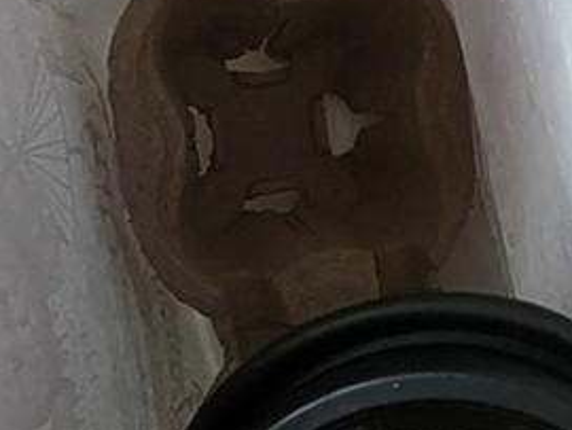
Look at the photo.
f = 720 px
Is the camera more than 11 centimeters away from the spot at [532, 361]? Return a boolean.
false
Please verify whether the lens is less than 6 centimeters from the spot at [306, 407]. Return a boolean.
false
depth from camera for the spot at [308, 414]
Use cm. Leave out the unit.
9
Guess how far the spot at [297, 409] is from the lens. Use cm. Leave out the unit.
9
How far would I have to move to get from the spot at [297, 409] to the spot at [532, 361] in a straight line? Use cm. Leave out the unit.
3
